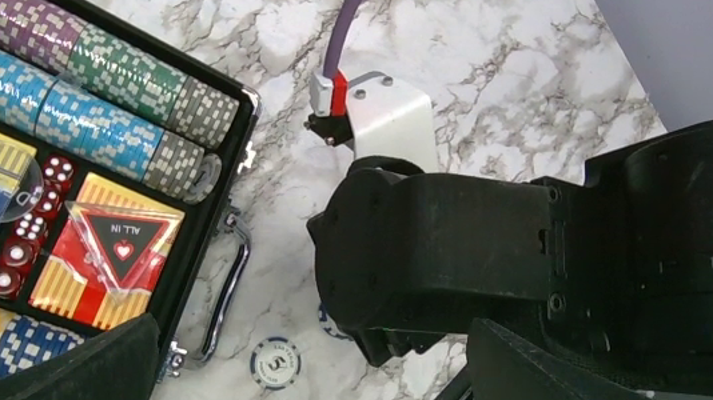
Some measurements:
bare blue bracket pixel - No bare blue bracket in this image
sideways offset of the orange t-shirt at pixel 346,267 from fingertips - Not visible
the white bracket at pixel 390,114 side relative to gripper (left/right) - Right
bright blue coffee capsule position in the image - Bright blue coffee capsule not found
